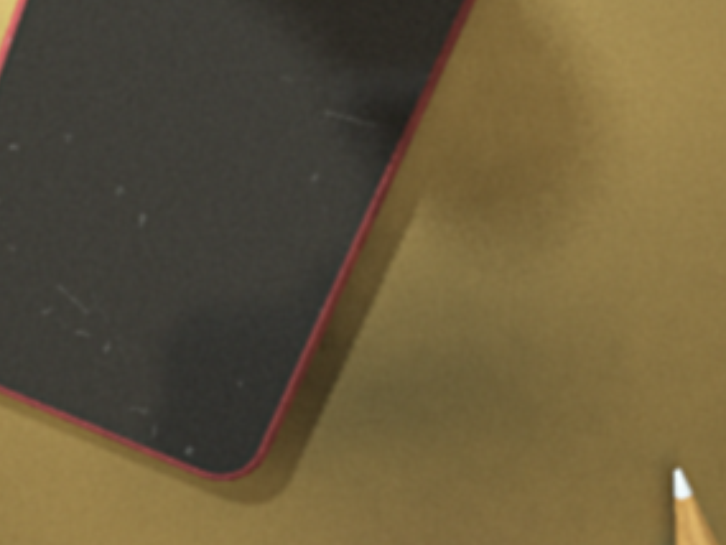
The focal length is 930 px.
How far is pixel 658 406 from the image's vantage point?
0.603ft

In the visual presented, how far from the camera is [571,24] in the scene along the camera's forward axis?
6.82 inches

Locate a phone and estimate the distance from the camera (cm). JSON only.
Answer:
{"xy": [227, 62], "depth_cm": 16.8}

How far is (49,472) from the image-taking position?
19.0cm

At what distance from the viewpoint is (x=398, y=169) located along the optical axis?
0.564 feet

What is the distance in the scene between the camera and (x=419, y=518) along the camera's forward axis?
7.44 inches

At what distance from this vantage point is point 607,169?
0.18 metres

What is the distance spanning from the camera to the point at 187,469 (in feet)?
0.59
